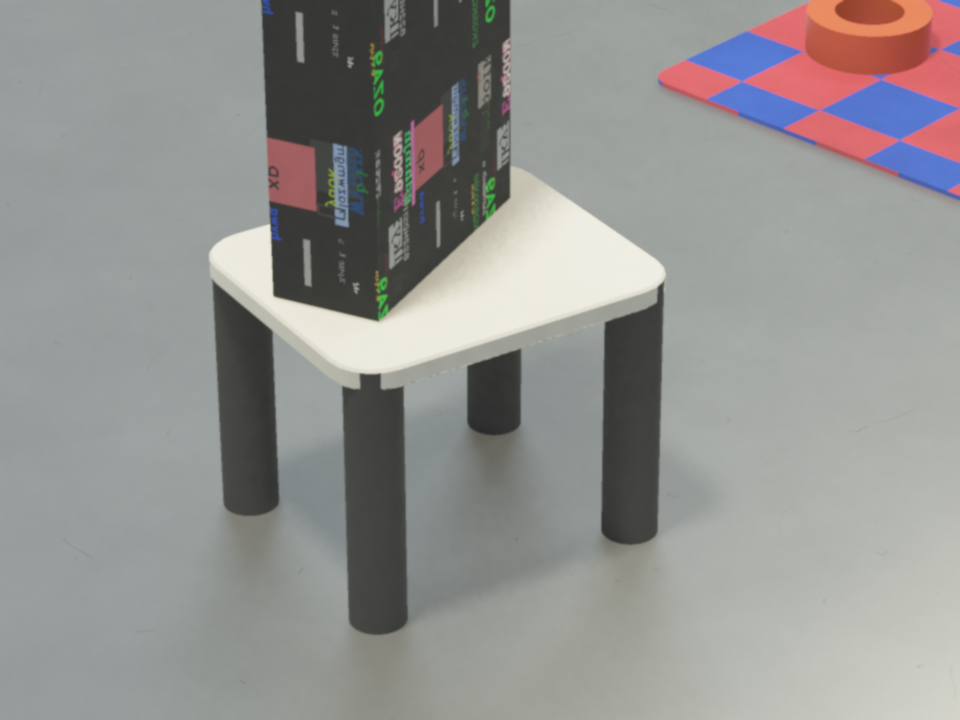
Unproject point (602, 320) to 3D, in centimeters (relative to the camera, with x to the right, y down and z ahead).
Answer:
(4.1, -1.3, 111.7)

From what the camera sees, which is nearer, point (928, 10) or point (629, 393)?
point (629, 393)

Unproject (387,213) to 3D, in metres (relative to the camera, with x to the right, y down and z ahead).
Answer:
(-0.030, -0.048, 1.090)

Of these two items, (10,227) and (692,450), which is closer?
(692,450)

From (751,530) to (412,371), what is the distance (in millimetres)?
165

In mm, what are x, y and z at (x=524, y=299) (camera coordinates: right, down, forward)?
(15, -20, 1117)

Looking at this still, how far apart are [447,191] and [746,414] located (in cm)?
18.2

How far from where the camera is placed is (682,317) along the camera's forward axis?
1317mm

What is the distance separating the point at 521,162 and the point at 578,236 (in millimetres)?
285

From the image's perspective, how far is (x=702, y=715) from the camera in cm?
108.5

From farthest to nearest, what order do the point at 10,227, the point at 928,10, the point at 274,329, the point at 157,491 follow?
the point at 928,10, the point at 10,227, the point at 157,491, the point at 274,329

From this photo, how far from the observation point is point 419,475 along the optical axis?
1.22 metres

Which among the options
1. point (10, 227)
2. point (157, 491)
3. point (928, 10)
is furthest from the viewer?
point (928, 10)

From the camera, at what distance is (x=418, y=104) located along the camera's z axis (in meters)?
1.09

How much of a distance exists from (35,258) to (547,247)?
0.29m

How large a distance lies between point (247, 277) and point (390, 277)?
5.7 cm

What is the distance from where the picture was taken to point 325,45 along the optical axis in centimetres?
106.1

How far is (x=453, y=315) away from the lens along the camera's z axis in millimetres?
1107

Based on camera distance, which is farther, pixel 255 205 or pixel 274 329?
pixel 255 205

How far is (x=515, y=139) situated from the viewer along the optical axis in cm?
145.7

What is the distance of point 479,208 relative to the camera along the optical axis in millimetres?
1157

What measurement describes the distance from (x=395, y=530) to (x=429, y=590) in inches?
1.89

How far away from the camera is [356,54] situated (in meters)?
1.06
